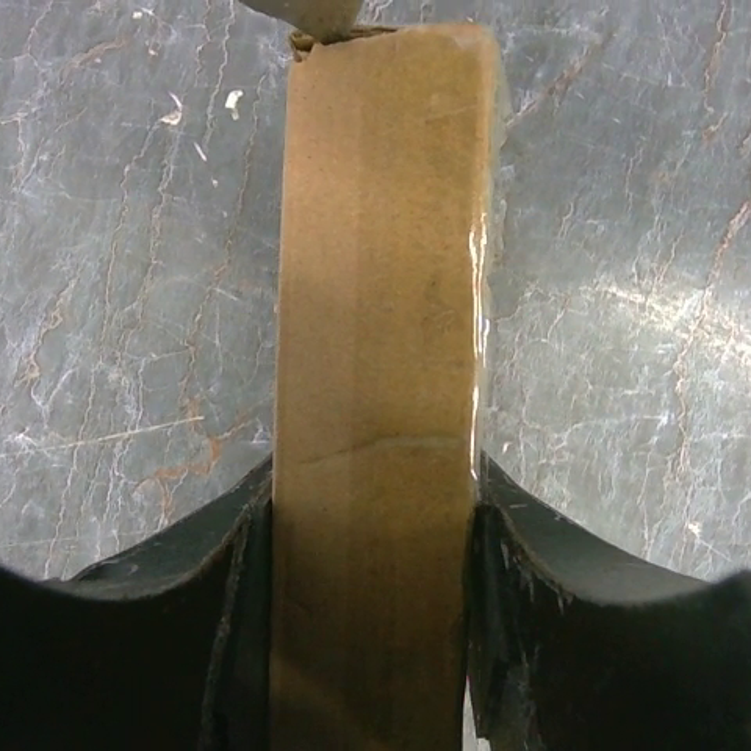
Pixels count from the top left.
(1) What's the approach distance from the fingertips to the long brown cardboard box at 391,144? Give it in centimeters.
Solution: 0.8 cm more.
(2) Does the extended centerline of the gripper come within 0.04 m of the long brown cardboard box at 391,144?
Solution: nope
